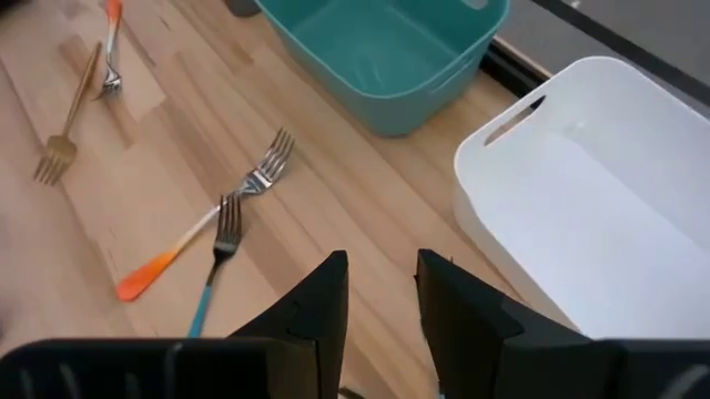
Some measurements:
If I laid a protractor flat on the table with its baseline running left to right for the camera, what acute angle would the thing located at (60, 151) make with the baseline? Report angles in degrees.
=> 76
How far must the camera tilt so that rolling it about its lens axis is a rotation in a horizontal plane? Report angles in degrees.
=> 23
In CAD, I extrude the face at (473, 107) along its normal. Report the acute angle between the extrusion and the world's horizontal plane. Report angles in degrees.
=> 90
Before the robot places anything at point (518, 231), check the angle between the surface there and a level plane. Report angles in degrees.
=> 2
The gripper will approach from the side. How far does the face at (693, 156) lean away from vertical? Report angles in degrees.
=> 4
